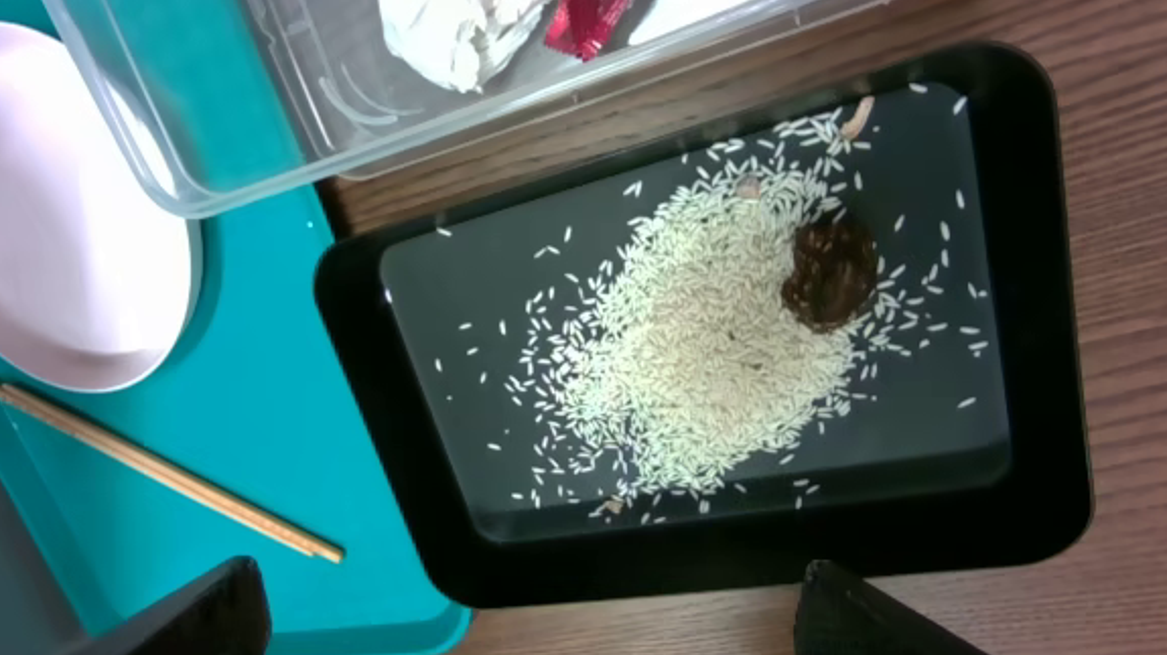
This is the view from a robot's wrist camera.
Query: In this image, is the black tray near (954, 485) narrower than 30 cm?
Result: Yes.
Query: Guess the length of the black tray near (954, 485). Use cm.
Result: 27.6
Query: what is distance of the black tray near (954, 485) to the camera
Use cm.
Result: 27.9
